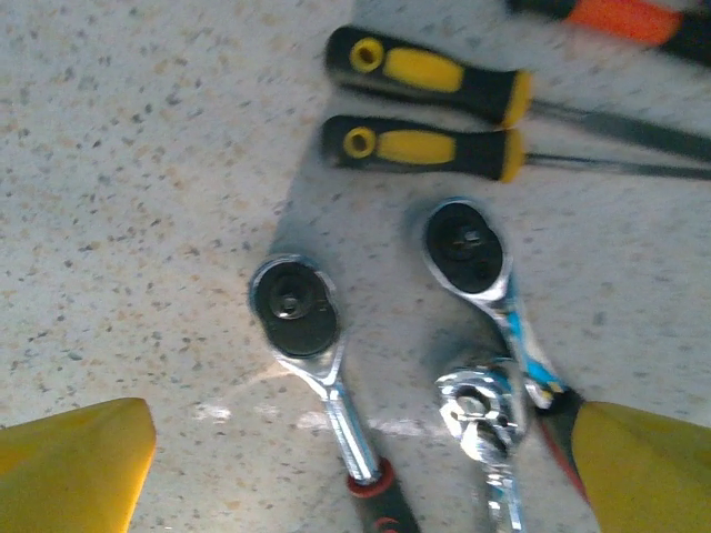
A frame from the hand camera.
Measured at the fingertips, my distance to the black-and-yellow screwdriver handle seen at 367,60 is 9.5 centimeters.
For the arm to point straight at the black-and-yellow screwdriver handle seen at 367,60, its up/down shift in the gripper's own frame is 6.9 centimeters up.
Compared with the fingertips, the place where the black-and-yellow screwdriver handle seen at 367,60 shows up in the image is higher.
